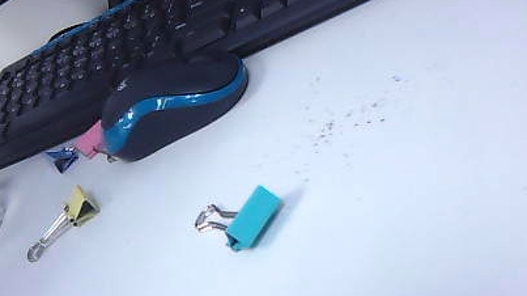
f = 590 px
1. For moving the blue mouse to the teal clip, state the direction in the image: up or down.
down
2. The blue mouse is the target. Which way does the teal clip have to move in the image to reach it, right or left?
left
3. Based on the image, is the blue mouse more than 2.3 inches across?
no
